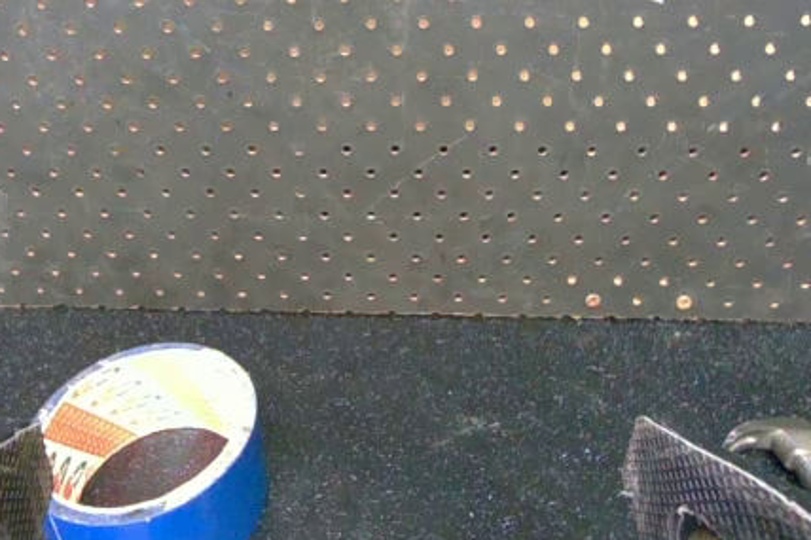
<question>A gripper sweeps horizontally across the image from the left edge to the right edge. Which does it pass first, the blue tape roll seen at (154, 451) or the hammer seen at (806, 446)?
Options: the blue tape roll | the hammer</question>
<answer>the blue tape roll</answer>
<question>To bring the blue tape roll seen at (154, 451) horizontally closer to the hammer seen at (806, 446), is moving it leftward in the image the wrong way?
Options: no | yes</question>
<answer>yes</answer>
